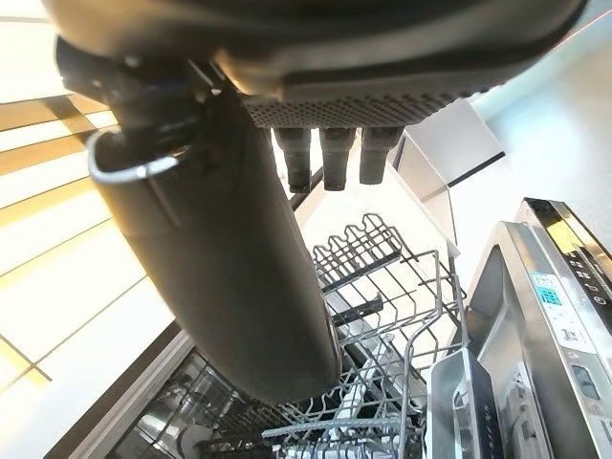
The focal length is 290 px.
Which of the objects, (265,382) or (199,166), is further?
(265,382)

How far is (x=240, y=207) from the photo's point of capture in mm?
58

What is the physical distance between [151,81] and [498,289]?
0.520m

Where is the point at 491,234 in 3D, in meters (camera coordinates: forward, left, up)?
(0.448, -0.289, 0.007)

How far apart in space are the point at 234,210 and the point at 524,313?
13.87 inches

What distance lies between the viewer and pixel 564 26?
0.047 m

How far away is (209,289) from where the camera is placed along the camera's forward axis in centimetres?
6.3

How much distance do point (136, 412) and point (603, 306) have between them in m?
0.468

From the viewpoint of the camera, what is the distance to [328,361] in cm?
8.8

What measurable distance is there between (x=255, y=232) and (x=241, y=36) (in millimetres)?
34

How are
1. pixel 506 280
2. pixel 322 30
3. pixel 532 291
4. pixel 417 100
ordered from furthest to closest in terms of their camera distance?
pixel 506 280 → pixel 532 291 → pixel 417 100 → pixel 322 30

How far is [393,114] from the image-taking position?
78 mm

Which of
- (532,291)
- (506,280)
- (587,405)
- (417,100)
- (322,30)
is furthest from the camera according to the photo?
(506,280)

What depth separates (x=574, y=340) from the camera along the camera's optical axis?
0.749 feet

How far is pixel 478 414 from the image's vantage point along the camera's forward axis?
0.272 meters

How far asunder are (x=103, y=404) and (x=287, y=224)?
335 mm

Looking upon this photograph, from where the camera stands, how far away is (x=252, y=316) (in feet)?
0.223

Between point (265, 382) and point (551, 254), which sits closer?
point (265, 382)

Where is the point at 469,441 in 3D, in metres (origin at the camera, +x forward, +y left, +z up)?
(0.267, -0.153, -0.186)

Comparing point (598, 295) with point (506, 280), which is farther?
point (506, 280)

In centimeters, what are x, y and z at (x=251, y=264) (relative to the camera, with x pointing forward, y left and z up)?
(6.3, 1.1, -0.5)

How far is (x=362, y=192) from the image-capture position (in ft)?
3.553
